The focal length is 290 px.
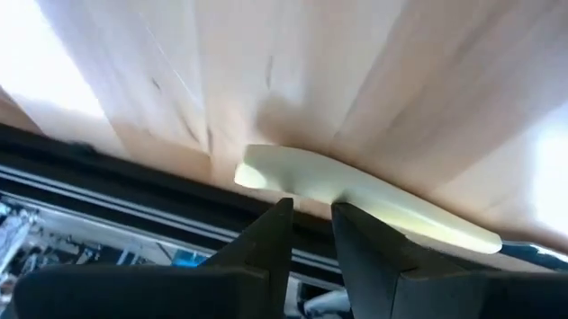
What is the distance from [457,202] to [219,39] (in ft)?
0.300

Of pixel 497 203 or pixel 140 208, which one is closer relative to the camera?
pixel 497 203

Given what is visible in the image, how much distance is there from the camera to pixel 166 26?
0.065 m

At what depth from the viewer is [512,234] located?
0.359 feet

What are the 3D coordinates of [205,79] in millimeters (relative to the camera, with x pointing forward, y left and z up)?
(76, 20, 21)

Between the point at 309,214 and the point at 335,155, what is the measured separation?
0.186ft

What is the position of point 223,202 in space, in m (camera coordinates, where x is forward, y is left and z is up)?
(0.137, 0.028, -0.020)

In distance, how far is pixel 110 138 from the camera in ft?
0.388

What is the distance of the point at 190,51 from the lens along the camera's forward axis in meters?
0.069

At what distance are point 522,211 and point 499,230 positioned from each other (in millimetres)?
18

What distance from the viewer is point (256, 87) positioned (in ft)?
0.243

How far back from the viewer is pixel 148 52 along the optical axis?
0.238 ft

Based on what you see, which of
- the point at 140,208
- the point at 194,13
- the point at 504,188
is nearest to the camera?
the point at 194,13

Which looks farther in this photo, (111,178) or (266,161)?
(111,178)

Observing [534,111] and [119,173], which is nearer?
[534,111]

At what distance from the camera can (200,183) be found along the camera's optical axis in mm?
133

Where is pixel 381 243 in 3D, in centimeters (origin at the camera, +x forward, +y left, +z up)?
(6.8, -2.3, -2.0)

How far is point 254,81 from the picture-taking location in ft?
0.238

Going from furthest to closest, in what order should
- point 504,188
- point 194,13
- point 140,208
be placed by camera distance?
point 140,208 > point 504,188 > point 194,13

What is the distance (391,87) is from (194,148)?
72 millimetres

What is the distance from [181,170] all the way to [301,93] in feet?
0.249

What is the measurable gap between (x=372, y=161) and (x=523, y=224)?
6.3 cm

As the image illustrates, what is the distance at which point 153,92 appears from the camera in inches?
3.37
